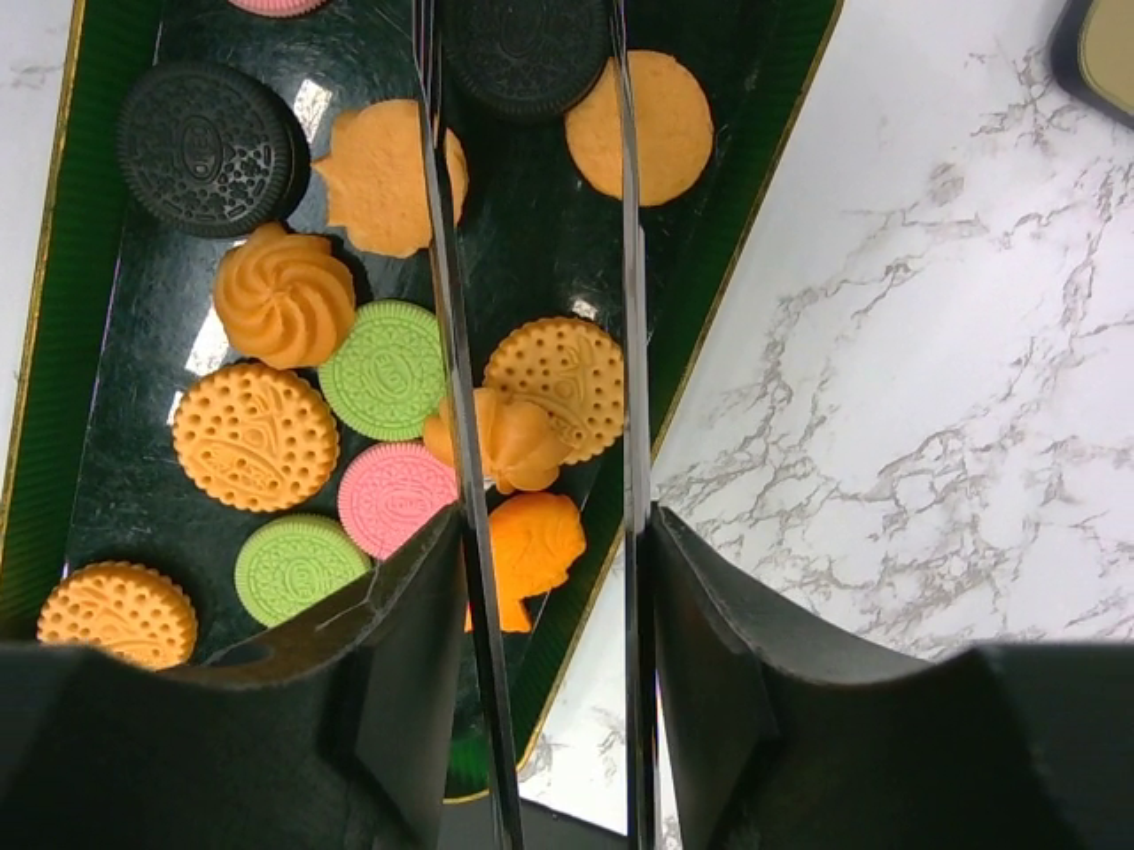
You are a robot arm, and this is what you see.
How far does the pink cookie at x=396, y=486 sit from the round orange cookie at x=254, y=429?
a. 7 centimetres
b. 5 centimetres
Answer: b. 5 centimetres
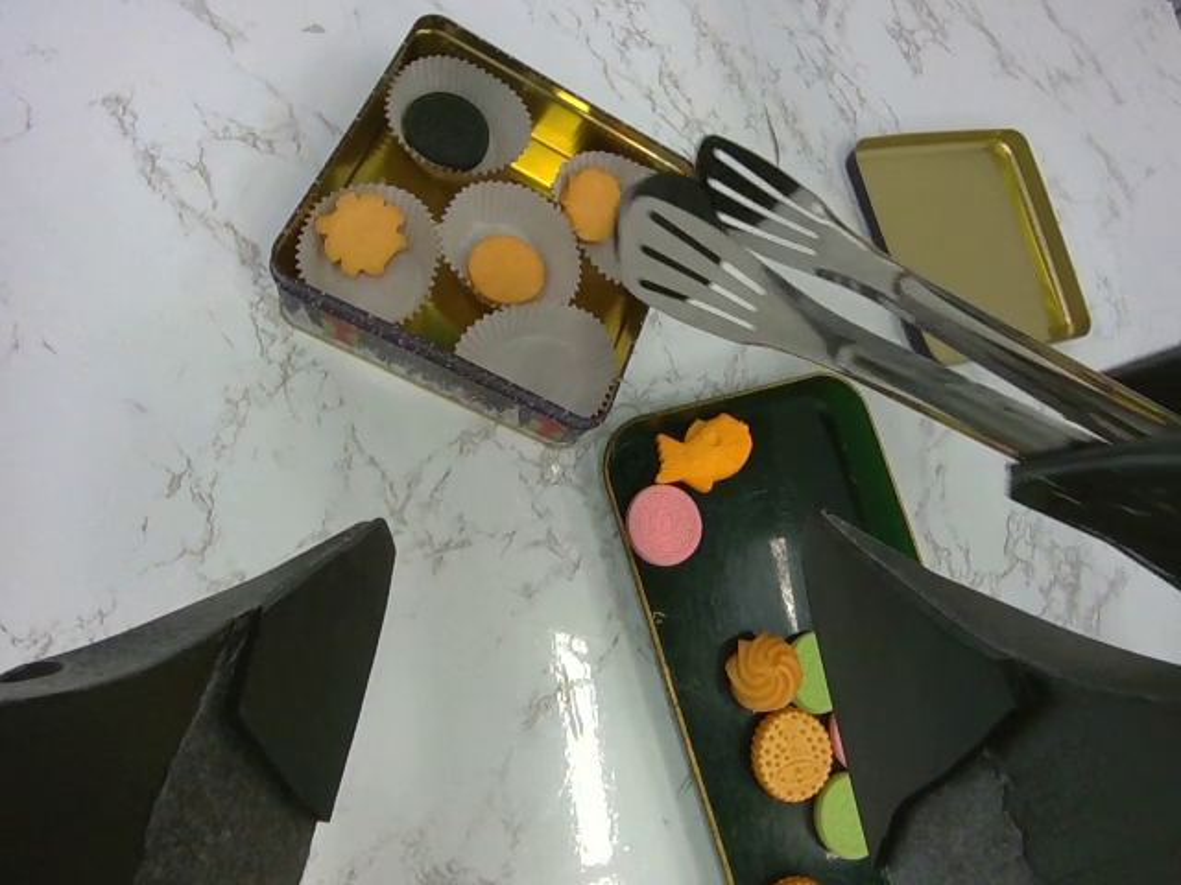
How far does the orange flower-shaped cookie at x=362, y=235 sit from the gold tin at x=956, y=201?
a. 75 centimetres
b. 44 centimetres
Answer: b. 44 centimetres
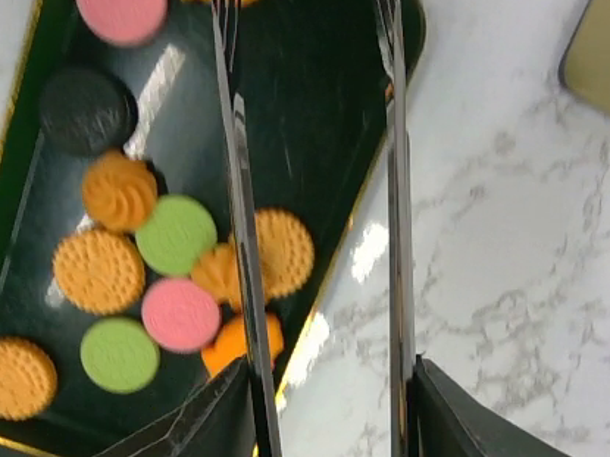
How far does the round orange cookie at x=121, y=187 sit from the pink cookie at x=180, y=312?
a. 8 centimetres
b. 4 centimetres
Answer: a. 8 centimetres
